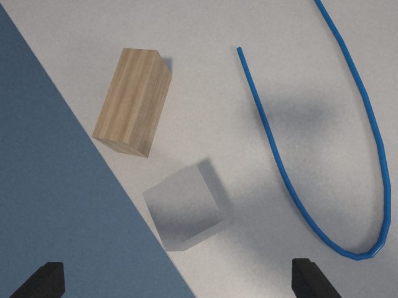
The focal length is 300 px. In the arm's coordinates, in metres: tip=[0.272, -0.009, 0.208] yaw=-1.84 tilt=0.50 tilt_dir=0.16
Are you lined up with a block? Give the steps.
Block: pixel (186, 209)
Going straight down, the gripper lands at: (224, 262)
Gap right in the image: about -0.019 m
Gap up in the image: about 0.039 m
Image right, in the arm's axes = (cos(yaw), sin(yaw)) = (cos(-1.84), sin(-1.84)) = (-0.266, -0.964)
Image up, in the arm's axes = (-sin(yaw), cos(yaw)) = (0.964, -0.266)
Move = gap right * image right + gap up * image up = -0.019 * (-0.266, -0.964) + 0.039 * (0.964, -0.266) = (0.043, 0.008) m
New position = tip + move = (0.272, -0.009) + (0.043, 0.008) = (0.315, -0.001) m
Length of the move = sqrt(0.043^2 + 0.008^2) = 0.044 m
Lined up (within 0.02 m)? 0.044 >= 0.02, so no
